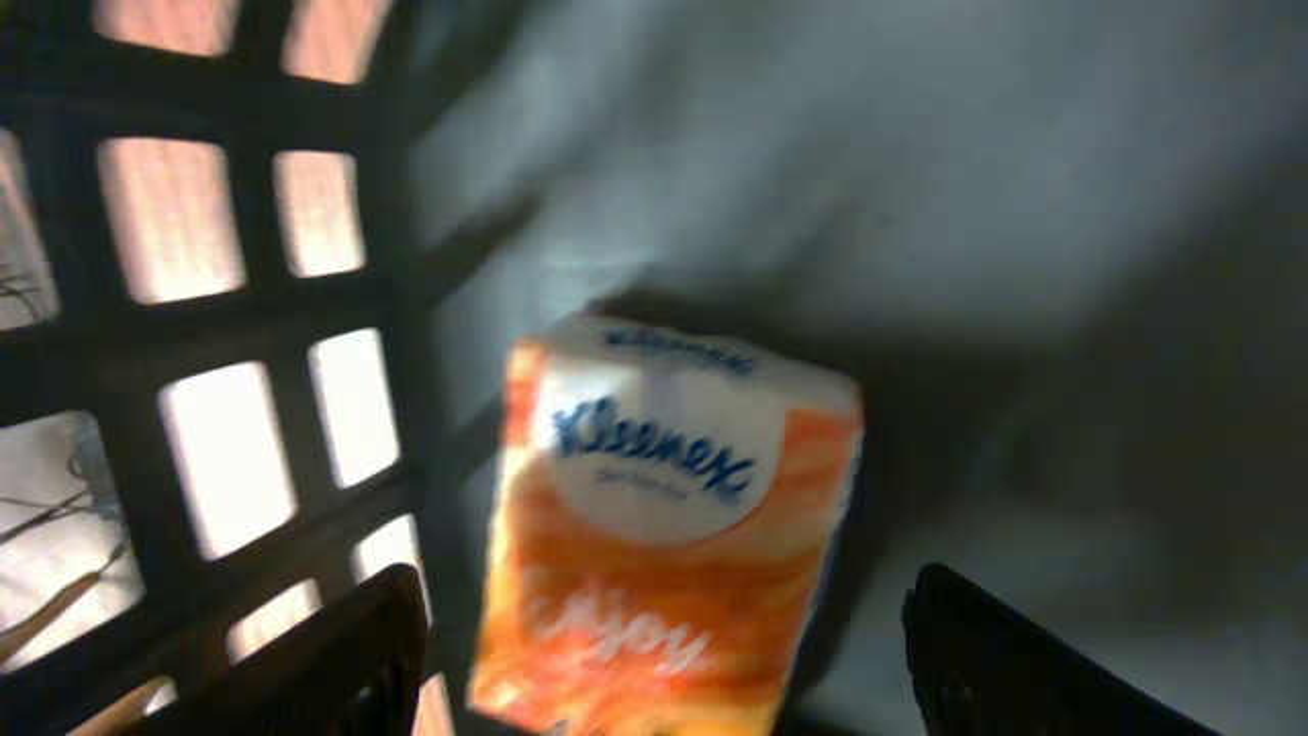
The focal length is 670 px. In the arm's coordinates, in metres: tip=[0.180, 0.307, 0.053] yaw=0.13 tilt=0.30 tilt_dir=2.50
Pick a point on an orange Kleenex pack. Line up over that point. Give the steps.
Orange Kleenex pack: at (683, 438)
Going straight down, the gripper lands at: (666, 572)
Offset right in the image: about 0.003 m
Offset up in the image: about 0.022 m
Image right, in the arm's axes = (cos(yaw), sin(yaw)) = (cos(0.13), sin(0.13)) = (0.992, 0.130)
Image up, in the arm's axes = (-sin(yaw), cos(yaw)) = (-0.130, 0.992)
Move = offset right * image right + offset up * image up = 0.003 * (0.992, 0.130) + 0.022 * (-0.130, 0.992) = (0.000, 0.022) m
New position = tip + move = (0.180, 0.307) + (0.000, 0.022) = (0.180, 0.329) m
Length of the move = sqrt(0.000^2 + 0.022^2) = 0.022 m
Already lined up (within 0.02 m)? 0.022 >= 0.02, so no
